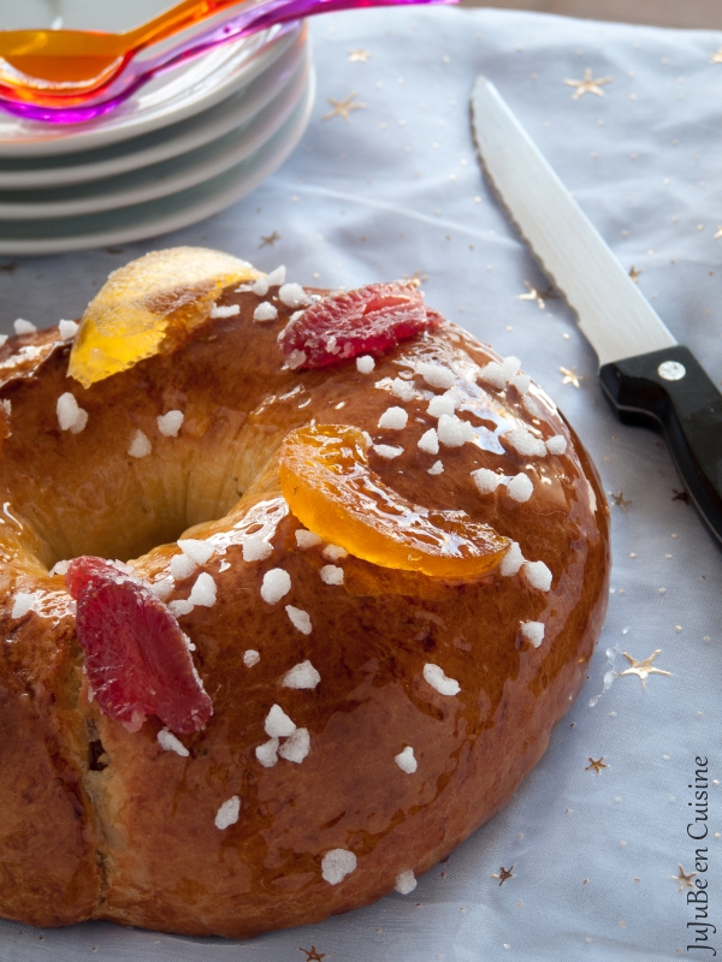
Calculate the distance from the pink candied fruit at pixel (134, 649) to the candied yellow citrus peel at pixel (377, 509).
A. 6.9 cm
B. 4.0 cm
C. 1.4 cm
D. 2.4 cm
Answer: A.
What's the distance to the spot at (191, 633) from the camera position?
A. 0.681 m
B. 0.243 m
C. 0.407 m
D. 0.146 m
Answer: C.
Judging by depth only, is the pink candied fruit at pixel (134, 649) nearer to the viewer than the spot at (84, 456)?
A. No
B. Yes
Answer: B.
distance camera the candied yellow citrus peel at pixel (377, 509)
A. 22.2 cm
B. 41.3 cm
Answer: B.
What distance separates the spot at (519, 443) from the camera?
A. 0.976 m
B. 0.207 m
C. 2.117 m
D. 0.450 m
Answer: D.
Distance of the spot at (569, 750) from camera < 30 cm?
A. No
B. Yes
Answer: A.
